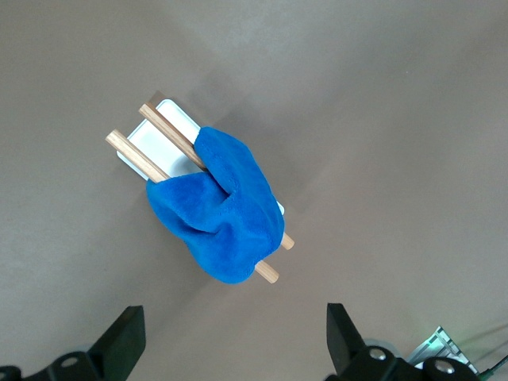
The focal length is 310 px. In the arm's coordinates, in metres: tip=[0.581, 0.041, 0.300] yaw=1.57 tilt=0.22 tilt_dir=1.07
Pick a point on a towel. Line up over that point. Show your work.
Towel: at (218, 209)
Going straight down, the gripper lands at: (218, 230)
Gap right in the image ≈ 0.001 m
Gap up in the image ≈ 0.023 m
Image right, in the arm's axes = (cos(yaw), sin(yaw)) = (cos(1.57), sin(1.57)) = (0.001, 1.000)
Image up, in the arm's axes = (-sin(yaw), cos(yaw)) = (-1.000, 0.001)
Move = gap right × image right + gap up × image up = 0.001 × (0.001, 1.000) + 0.023 × (-1.000, 0.001) = (-0.023, 0.001) m
Target = tip + move = (0.581, 0.041) + (-0.023, 0.001) = (0.558, 0.042) m
Distance to move = √((-0.023)² + 0.001²) = 0.023 m
Lined up before moving (within 0.02 m)? 0.023 ≥ 0.02, so no
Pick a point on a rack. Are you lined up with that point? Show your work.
Rack: at (171, 128)
Going straight down, the gripper lands at: (218, 230)
Gap right in the image ≈ -0.042 m
Gap up in the image ≈ 0.100 m
Image right, in the arm's axes = (cos(yaw), sin(yaw)) = (cos(1.57), sin(1.57)) = (0.001, 1.000)
Image up, in the arm's axes = (-sin(yaw), cos(yaw)) = (-1.000, 0.001)
Move = gap right × image right + gap up × image up = -0.042 × (0.001, 1.000) + 0.100 × (-1.000, 0.001) = (-0.100, -0.042) m
Target = tip + move = (0.581, 0.041) + (-0.100, -0.042) = (0.481, -0.001) m
Distance to move = √((-0.100)² + (-0.042)²) = 0.108 m
Lined up (within 0.02 m)? 0.108 ≥ 0.02, so no
